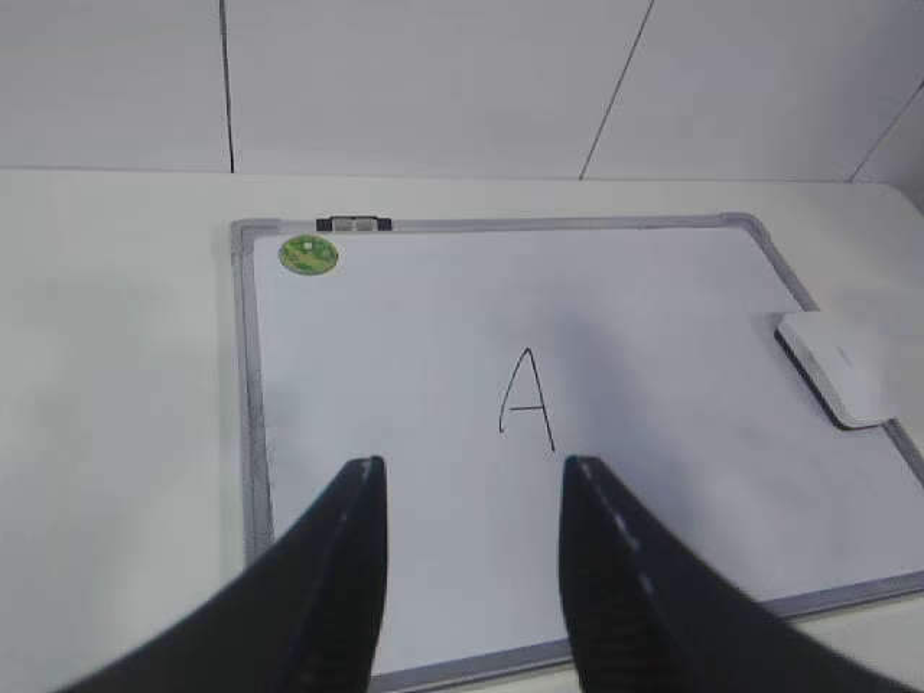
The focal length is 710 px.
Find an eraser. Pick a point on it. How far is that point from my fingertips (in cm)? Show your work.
Where the fingertips would meet: pixel (478, 532), depth ≈ 12.0 cm
Eraser: pixel (846, 368), depth ≈ 69.2 cm
Forward = object depth - fingertip depth = 69.2 - 12.0 = 57.2 cm
Right of the fingertips ≈ 36.9 cm
Down from the fingertips ≈ 0.9 cm
Total distance = √(forward² + right² + down²) = √(57.2² + 36.9² + 0.9²) = 68.1 cm
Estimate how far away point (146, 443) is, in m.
0.54
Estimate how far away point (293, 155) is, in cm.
74.8
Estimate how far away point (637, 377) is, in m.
0.67
